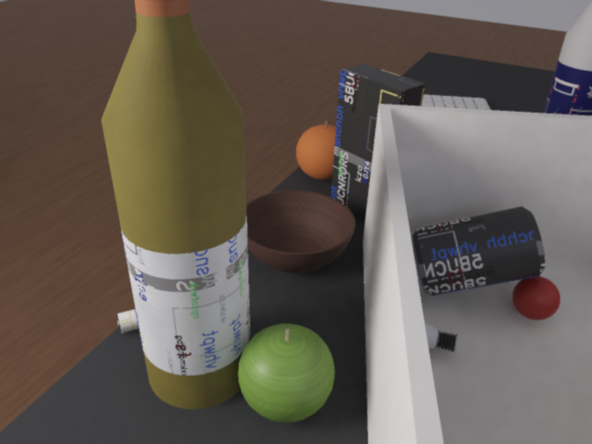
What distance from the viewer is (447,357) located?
480mm

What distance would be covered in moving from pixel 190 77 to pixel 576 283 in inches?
18.64

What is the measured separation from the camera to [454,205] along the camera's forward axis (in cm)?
58.5

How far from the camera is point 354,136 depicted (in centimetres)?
62.5

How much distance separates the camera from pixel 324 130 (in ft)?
2.371

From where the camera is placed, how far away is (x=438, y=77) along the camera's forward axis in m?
1.164

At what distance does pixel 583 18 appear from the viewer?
71.6cm

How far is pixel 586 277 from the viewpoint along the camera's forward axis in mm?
582

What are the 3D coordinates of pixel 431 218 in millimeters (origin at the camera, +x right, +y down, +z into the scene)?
(151, -4, 596)

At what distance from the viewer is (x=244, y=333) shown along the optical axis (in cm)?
42.5

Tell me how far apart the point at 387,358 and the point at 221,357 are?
13.9cm

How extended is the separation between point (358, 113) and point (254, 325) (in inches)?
10.48

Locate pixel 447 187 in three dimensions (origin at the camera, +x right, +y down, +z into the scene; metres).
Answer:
(0.163, -0.037, 0.573)

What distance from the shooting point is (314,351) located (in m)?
0.400

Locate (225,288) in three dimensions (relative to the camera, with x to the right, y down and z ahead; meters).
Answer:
(-0.050, 0.047, 0.378)
